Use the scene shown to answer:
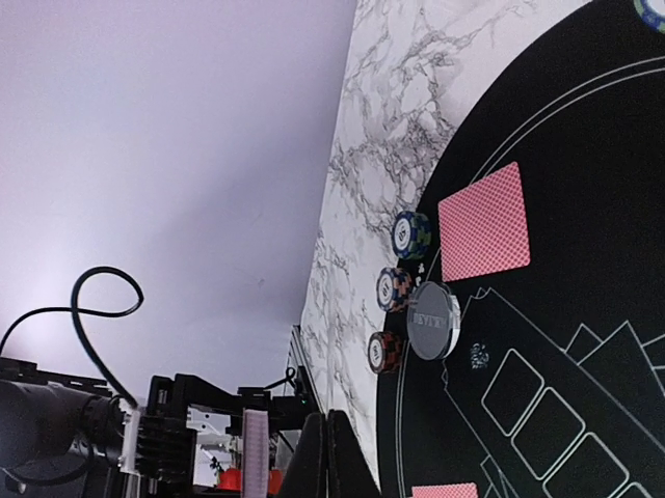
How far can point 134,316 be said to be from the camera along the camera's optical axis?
2.262ft

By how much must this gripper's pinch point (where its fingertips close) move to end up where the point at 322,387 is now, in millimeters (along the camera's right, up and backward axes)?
(-3, -169, -437)

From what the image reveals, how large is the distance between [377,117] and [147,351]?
27.27 inches

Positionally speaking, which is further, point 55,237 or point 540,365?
point 55,237

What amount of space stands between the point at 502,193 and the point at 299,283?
57.1 centimetres

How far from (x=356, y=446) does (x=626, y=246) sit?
0.141 m

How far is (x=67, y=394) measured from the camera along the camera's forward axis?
0.211m

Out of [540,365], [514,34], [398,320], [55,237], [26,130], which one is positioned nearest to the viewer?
[540,365]

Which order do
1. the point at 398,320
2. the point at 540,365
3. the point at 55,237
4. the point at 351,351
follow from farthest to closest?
the point at 55,237 → the point at 351,351 → the point at 398,320 → the point at 540,365

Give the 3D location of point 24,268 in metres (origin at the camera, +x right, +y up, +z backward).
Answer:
(-0.652, -0.048, -0.590)

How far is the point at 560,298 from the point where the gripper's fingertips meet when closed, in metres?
0.136

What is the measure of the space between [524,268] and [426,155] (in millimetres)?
151

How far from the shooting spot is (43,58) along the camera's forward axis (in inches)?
17.68

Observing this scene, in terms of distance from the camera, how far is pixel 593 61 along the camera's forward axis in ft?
0.424

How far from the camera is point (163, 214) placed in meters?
0.619

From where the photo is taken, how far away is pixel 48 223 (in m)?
0.570

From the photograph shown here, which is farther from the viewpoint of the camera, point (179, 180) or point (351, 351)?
point (179, 180)

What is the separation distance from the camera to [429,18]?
29.1cm

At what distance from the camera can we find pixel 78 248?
1.984 ft

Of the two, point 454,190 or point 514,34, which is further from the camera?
point 454,190

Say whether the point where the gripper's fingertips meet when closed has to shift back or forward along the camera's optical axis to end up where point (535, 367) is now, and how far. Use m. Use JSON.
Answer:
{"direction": "forward", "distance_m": 0.070}

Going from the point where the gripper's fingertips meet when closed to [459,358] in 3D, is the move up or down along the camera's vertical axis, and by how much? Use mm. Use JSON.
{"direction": "down", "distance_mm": 27}

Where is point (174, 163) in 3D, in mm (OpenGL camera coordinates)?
(-266, 147, -587)

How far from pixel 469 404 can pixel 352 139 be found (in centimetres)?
38.2

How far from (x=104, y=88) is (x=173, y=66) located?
0.432ft

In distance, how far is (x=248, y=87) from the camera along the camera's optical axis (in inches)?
22.13

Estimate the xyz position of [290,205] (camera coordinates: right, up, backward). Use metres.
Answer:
(-0.063, 0.075, -0.666)
